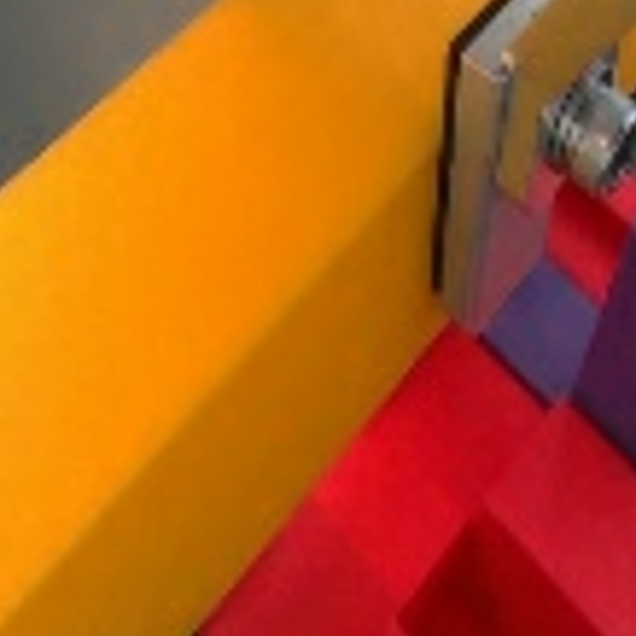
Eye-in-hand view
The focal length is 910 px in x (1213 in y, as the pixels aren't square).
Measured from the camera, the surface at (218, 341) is 4.0 in away.
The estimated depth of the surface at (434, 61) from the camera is 4.9 in.
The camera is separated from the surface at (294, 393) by 4.5 in.
